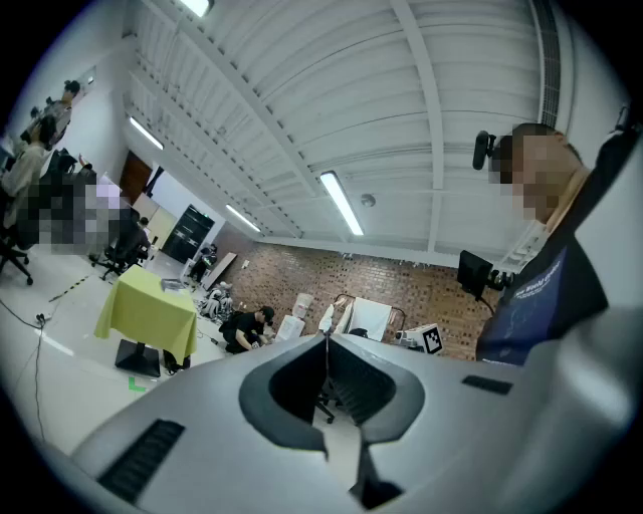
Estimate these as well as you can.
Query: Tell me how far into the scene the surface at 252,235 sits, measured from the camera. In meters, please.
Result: 5.09 m.
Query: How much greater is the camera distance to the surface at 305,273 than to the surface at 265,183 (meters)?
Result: 0.68 m.
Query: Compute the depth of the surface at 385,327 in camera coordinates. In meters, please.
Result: 1.79 m.
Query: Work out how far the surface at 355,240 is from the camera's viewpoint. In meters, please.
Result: 3.23 m.
